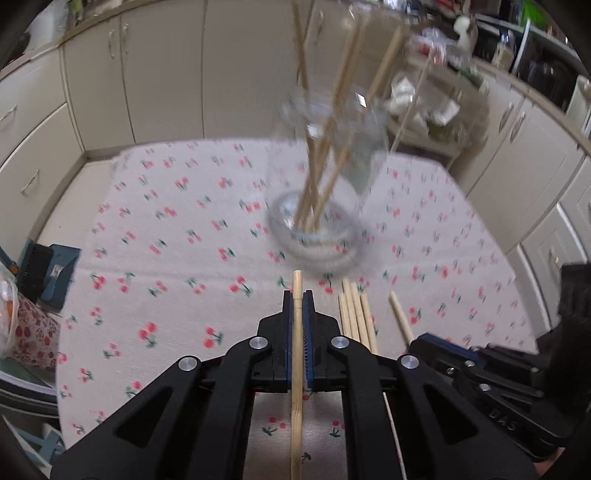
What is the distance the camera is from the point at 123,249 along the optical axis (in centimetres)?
15.8

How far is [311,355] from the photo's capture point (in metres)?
0.078

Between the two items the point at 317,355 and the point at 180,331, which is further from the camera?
the point at 180,331

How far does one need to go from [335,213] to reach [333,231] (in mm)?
24

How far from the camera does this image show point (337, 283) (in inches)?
6.91

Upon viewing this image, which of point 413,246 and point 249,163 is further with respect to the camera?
point 249,163

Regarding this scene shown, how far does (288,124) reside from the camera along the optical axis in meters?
0.134

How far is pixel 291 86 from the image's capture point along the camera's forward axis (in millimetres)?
747

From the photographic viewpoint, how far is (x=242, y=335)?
14.1 centimetres

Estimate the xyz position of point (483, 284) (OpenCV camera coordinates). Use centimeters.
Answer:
(22.7, 5.3, 20.0)

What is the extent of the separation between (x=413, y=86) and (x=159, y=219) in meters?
0.831

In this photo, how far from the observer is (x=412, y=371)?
5.9cm

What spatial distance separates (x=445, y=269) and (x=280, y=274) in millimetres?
173

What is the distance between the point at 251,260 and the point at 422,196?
237mm

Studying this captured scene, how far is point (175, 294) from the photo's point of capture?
0.485 feet

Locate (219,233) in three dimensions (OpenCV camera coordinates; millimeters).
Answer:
(-63, -6, 186)

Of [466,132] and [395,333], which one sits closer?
[395,333]

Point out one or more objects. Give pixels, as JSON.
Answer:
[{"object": "glass jar", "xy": [325, 184]}, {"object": "wooden chopstick", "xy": [296, 369]}]
